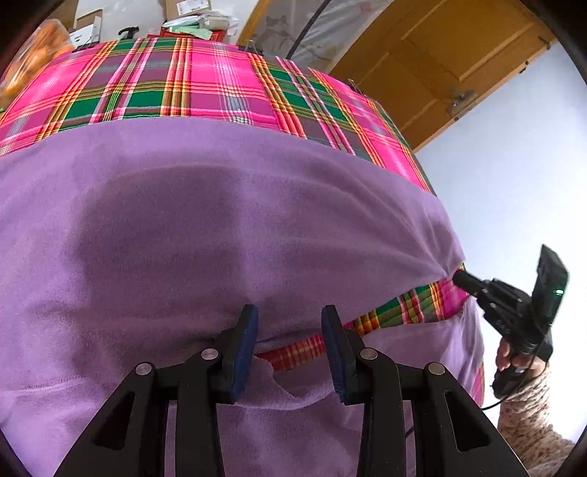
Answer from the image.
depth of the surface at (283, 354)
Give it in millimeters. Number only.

135

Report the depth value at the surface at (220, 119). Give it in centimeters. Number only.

18

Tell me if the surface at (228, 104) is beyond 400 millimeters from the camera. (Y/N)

N.

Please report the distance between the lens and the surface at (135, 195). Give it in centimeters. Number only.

11

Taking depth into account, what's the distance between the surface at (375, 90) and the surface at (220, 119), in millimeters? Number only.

1358

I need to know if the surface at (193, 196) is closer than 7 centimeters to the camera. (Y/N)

N.

